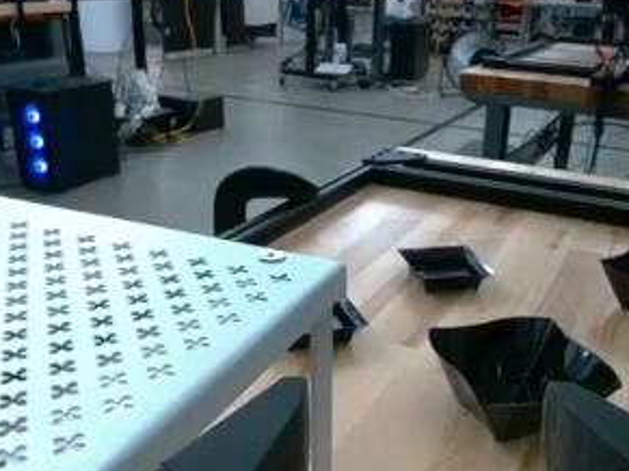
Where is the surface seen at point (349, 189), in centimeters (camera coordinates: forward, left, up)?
(72.9, -3.8, 4.7)

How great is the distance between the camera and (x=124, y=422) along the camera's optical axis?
0.537 ft

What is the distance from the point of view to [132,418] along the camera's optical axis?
16.5 cm

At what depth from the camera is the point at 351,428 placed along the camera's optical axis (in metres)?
0.35

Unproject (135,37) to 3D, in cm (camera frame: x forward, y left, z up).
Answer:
(411.0, 98.6, 109.3)

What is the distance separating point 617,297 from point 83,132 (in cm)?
337.8

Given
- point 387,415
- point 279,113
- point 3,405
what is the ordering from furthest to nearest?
point 279,113 → point 387,415 → point 3,405

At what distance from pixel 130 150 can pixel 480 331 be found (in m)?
3.75

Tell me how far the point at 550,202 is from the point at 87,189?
117.88 inches

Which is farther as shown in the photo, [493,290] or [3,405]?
[493,290]

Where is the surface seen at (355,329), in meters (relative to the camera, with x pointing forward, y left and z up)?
(0.445, -0.027, -0.061)

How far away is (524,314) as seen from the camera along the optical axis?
0.47m

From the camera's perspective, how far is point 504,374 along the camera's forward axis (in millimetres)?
398

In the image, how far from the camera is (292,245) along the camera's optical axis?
1.969ft

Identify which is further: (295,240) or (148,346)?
(295,240)

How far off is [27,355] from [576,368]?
0.30 metres

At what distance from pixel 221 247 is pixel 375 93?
4206 millimetres

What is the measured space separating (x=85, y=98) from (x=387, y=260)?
10.706 ft

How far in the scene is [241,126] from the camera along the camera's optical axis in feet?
13.61

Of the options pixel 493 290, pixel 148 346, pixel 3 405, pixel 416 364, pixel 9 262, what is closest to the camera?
pixel 3 405

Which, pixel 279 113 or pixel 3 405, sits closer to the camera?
pixel 3 405

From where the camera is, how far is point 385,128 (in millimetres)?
3956

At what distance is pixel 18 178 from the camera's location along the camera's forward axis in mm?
3502
